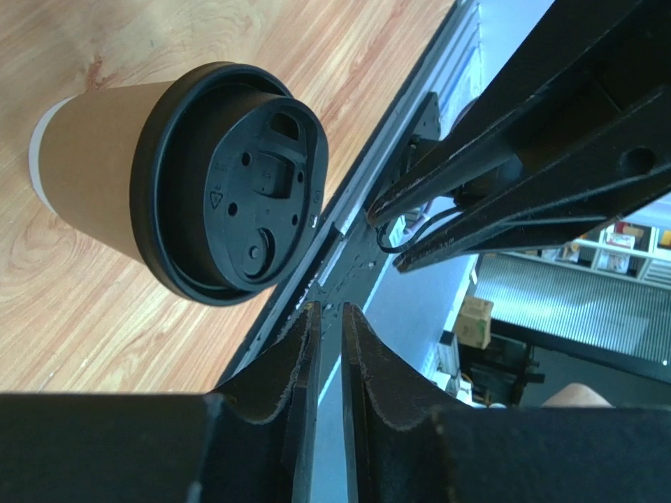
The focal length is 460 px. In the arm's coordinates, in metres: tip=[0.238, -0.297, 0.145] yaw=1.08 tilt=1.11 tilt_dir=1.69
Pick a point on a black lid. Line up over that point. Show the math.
Black lid: pixel (229, 168)
Where the gripper would land: (252, 291)
Gap right in the picture: about -0.008 m
Gap up in the picture: about 0.045 m
Picture right, in the arm's axes = (cos(yaw), sin(yaw)) = (cos(1.08), sin(1.08)) = (0.471, 0.882)
Picture up, in the arm's axes = (-sin(yaw), cos(yaw)) = (-0.882, 0.471)
Move = gap right * picture right + gap up * picture up = -0.008 * (0.471, 0.882) + 0.045 * (-0.882, 0.471) = (-0.043, 0.014) m
Goal = tip + move = (0.238, -0.297) + (-0.043, 0.014) = (0.195, -0.283) m
Length of the move = sqrt((-0.043)^2 + 0.014^2) = 0.045 m
Lined up before the move (within 0.02 m)? 0.045 >= 0.02, so no
